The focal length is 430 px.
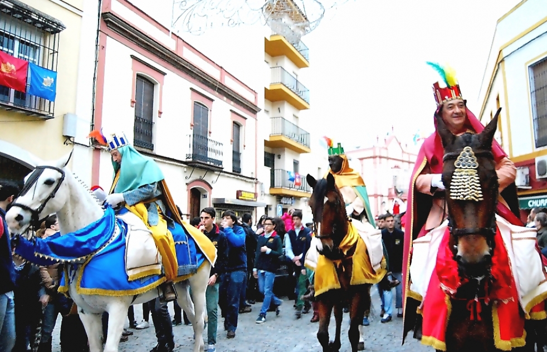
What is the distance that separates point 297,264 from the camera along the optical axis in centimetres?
928

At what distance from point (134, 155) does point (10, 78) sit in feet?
21.5

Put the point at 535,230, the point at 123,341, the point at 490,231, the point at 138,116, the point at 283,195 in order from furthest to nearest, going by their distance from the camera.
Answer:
the point at 283,195, the point at 138,116, the point at 123,341, the point at 535,230, the point at 490,231

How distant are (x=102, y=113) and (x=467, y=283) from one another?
1210 cm

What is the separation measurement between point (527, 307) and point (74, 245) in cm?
375

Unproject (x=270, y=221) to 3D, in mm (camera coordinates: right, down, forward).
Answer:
(-57, 1037, 9656)

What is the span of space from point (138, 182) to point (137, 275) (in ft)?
3.91

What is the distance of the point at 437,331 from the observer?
2.83m

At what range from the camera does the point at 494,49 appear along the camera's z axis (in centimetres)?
1569

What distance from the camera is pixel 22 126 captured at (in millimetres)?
10547

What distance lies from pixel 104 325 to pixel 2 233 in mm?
2945

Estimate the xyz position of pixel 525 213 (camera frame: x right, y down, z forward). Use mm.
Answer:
(7668, 1144, 13023)

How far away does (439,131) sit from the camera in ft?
9.55

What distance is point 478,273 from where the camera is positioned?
97.7 inches

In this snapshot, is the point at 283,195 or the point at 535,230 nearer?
the point at 535,230

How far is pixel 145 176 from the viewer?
521 centimetres

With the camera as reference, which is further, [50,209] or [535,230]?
[50,209]

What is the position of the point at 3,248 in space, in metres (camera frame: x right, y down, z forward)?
(-2.34, 0.63, 3.72)

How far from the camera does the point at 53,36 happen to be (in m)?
11.3

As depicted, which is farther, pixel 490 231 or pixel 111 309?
pixel 111 309

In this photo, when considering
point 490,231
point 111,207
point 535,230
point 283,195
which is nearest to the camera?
point 490,231

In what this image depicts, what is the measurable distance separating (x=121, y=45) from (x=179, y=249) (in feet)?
33.5

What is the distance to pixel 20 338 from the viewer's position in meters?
5.20
